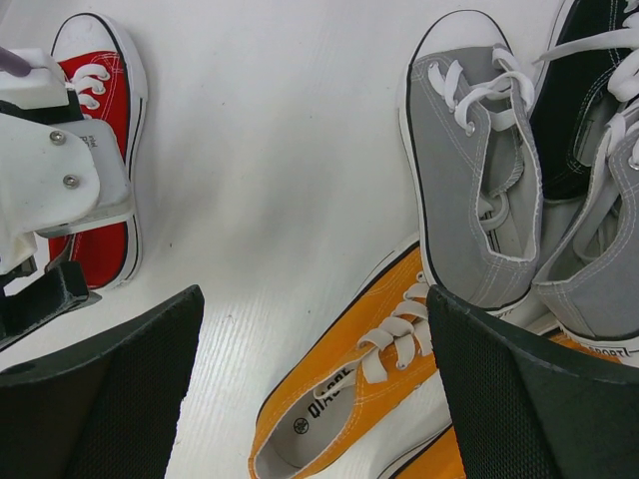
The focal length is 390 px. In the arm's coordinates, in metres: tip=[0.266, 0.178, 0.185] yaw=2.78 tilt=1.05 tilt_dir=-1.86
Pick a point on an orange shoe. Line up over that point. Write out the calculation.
Orange shoe: at (371, 358)
Spot straight below the gripper: (343, 304)
Error right in the image ≈ 0.022 m
Error up in the image ≈ -0.035 m
Image right, in the arm's axes = (cos(yaw), sin(yaw)) = (cos(2.78), sin(2.78)) = (-0.935, 0.354)
Image up, in the arm's axes = (-sin(yaw), cos(yaw)) = (-0.354, -0.935)
Move = error right × image right + error up × image up = 0.022 × (-0.935, 0.354) + (-0.035) × (-0.354, -0.935) = (-0.008, 0.041) m
New position = tip + move = (0.266, 0.178) + (-0.008, 0.041) = (0.258, 0.219) m
Distance to move = √((-0.008)² + 0.041²) = 0.042 m
Lined up before the move (within 0.02 m)? 0.042 ≥ 0.02, so no
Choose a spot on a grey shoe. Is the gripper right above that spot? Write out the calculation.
Grey shoe: at (466, 134)
Spot straight below the gripper: (343, 304)
Error right in the image ≈ 0.085 m
Error up in the image ≈ 0.101 m
Image right, in the arm's axes = (cos(yaw), sin(yaw)) = (cos(2.78), sin(2.78)) = (-0.935, 0.354)
Image up, in the arm's axes = (-sin(yaw), cos(yaw)) = (-0.354, -0.935)
Move = error right × image right + error up × image up = 0.085 × (-0.935, 0.354) + 0.101 × (-0.354, -0.935) = (-0.115, -0.064) m
New position = tip + move = (0.266, 0.178) + (-0.115, -0.064) = (0.151, 0.114) m
Distance to move = √((-0.115)² + (-0.064)²) = 0.132 m
Lined up (within 0.02 m)? 0.132 ≥ 0.02, so no
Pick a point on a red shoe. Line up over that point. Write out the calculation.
Red shoe: at (94, 50)
Spot straight below the gripper: (343, 304)
Error right in the image ≈ -0.214 m
Error up in the image ≈ 0.225 m
Image right, in the arm's axes = (cos(yaw), sin(yaw)) = (cos(2.78), sin(2.78)) = (-0.935, 0.354)
Image up, in the arm's axes = (-sin(yaw), cos(yaw)) = (-0.354, -0.935)
Move = error right × image right + error up × image up = -0.214 × (-0.935, 0.354) + 0.225 × (-0.354, -0.935) = (0.120, -0.286) m
New position = tip + move = (0.266, 0.178) + (0.120, -0.286) = (0.386, -0.108) m
Distance to move = √(0.120² + (-0.286)²) = 0.310 m
Lined up before the move (within 0.02 m)? 0.310 ≥ 0.02, so no
